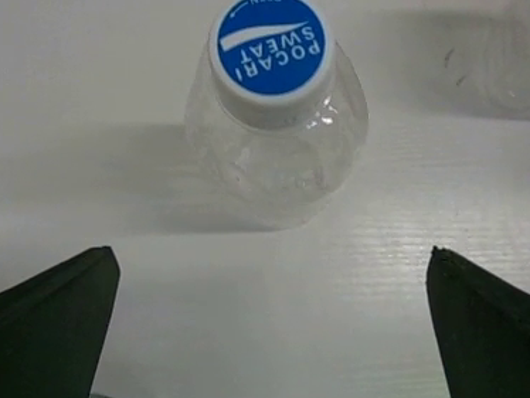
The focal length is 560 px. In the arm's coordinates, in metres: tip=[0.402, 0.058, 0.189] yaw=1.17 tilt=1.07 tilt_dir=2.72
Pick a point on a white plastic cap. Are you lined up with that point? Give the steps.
White plastic cap: pixel (272, 43)
Spot straight below the gripper: (265, 286)
Offset right in the picture ~ 0.001 m
Offset up in the picture ~ 0.045 m
Picture right, in the arm's axes = (cos(yaw), sin(yaw)) = (cos(1.17), sin(1.17)) = (0.390, 0.921)
Picture up, in the arm's axes = (-sin(yaw), cos(yaw)) = (-0.921, 0.390)
Move = offset right * picture right + offset up * picture up = 0.001 * (0.390, 0.921) + 0.045 * (-0.921, 0.390) = (-0.041, 0.018) m
Target = tip + move = (0.402, 0.058) + (-0.041, 0.018) = (0.361, 0.076) m
Distance to move = sqrt((-0.041)**2 + 0.018**2) = 0.045 m
Lined up (within 0.02 m)? 0.045 >= 0.02, so no
